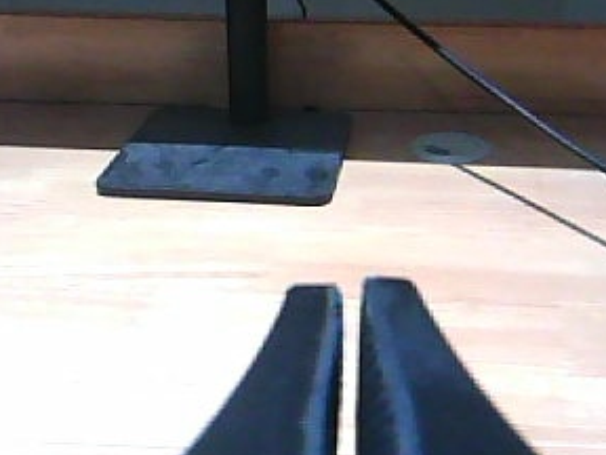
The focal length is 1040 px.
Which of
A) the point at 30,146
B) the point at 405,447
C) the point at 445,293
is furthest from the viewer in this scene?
the point at 30,146

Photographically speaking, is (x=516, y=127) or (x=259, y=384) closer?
(x=259, y=384)

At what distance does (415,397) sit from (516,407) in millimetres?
450

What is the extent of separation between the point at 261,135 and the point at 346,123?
75 millimetres

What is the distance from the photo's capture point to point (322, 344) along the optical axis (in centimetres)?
10.1

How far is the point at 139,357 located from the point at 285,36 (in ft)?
1.308

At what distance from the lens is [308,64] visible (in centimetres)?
90.1

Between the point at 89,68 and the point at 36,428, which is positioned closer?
the point at 36,428

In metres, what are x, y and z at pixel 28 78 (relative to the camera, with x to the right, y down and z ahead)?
(-0.243, -0.132, 0.933)

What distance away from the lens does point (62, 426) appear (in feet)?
1.706

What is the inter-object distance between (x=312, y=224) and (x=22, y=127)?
11.96 inches

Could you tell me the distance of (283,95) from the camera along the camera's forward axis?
913mm

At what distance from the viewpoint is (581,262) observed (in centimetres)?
66.1

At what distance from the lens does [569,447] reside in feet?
1.635

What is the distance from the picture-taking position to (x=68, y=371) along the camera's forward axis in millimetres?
559

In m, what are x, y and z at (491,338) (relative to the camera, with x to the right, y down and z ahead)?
(0.104, 0.060, 0.583)

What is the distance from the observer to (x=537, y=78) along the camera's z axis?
2.926 ft

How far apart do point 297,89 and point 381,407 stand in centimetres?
82.7

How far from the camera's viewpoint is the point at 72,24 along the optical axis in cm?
90.5

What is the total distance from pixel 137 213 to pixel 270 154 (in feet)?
0.407

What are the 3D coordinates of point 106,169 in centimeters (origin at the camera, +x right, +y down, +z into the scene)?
(-14.8, -4.4, 79.8)

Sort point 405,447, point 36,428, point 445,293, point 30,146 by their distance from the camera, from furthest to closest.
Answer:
point 30,146 > point 445,293 > point 36,428 > point 405,447

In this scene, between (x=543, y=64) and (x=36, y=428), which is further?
(x=543, y=64)
